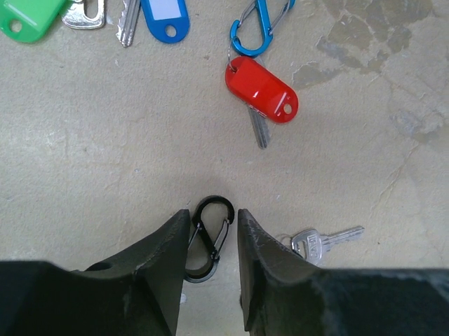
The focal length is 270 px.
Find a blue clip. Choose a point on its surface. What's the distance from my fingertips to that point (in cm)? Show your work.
Where the fingertips would meet: at (212, 216), depth ≈ 14.8 cm
Blue clip: at (267, 28), depth ≈ 14.9 cm
Ahead = object depth − fingertip depth = 14.9 − 14.8 = 0.1 cm
Right of the fingertips ≈ 3.0 cm
Down from the fingertips ≈ -10.3 cm
Straight-line distance = √(ahead² + right² + down²) = √(0.1² + 3.0² + (-10.3)²) = 10.7 cm
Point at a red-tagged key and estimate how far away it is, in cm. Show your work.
Pixel: (250, 80)
Opposite edges: (228, 65), (294, 115)
Size in pixels = √((294 − 228)² + (115 − 65)²) = 83 px
Real size ≈ 4.9 cm
Distance from the camera = focal length × real size / size in pixels = 270 × 4.9 / 83 = 15.9 cm
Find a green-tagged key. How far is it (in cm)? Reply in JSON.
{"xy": [25, 19], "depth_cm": 12.3}
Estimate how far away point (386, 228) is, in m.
0.188
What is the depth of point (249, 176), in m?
0.160
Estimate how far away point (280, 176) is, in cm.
16.5
